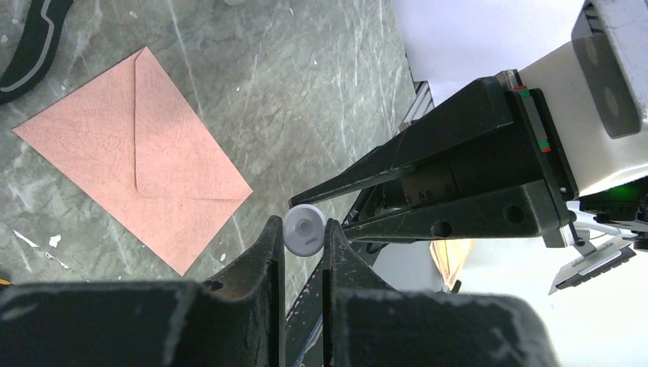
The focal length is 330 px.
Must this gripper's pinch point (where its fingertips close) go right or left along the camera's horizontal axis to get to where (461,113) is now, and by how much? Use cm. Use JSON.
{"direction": "right", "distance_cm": 6.6}

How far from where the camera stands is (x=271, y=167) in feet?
1.254

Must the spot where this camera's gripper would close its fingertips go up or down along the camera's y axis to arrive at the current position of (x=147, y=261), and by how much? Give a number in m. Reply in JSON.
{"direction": "down", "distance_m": 0.046}

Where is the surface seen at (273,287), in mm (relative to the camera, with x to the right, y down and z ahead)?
(-11, 23, 74)

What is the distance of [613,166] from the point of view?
123 mm

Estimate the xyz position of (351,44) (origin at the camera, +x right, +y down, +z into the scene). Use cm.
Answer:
(4.3, -21.2, 49.4)

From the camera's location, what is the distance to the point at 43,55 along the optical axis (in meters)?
0.207

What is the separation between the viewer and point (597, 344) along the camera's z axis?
4.329 feet

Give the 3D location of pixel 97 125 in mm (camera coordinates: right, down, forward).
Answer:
(-166, -44, 240)

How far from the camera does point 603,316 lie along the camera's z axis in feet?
3.965

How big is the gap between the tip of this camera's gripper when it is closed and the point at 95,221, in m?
0.191

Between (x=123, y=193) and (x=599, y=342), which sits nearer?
(x=123, y=193)

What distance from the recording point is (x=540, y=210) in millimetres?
128

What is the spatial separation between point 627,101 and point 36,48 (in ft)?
0.994

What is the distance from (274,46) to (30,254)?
29.2 cm

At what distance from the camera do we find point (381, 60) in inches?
22.45

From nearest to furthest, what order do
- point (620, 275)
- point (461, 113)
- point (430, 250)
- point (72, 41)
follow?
point (461, 113)
point (72, 41)
point (430, 250)
point (620, 275)

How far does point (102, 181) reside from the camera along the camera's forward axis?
245 millimetres

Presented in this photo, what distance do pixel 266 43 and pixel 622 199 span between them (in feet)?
1.123

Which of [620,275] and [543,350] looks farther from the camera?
[620,275]

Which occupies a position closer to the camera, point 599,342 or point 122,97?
point 122,97

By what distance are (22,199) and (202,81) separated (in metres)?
0.165

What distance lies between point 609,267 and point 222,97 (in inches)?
29.76

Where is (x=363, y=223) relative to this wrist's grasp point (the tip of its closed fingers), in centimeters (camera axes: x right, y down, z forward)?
(2.8, 0.3, 2.8)

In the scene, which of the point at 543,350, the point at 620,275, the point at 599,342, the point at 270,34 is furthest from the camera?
the point at 599,342

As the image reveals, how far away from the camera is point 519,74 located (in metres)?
0.144

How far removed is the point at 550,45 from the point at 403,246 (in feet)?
1.465
